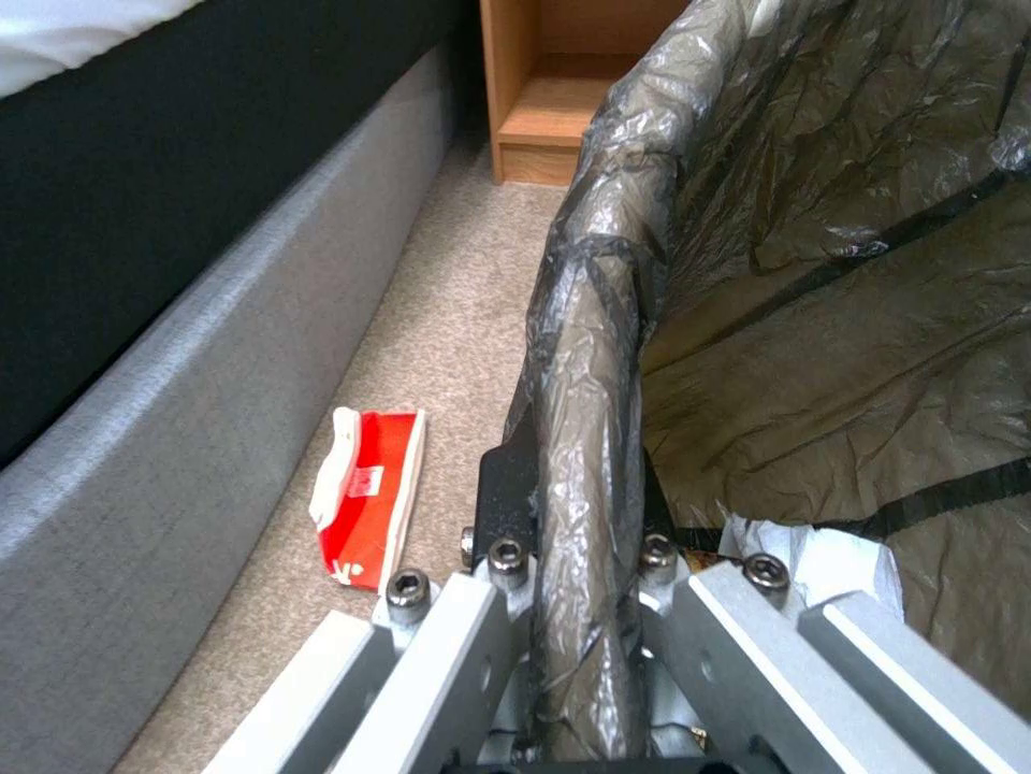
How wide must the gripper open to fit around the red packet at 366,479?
Maybe 4.0 in.
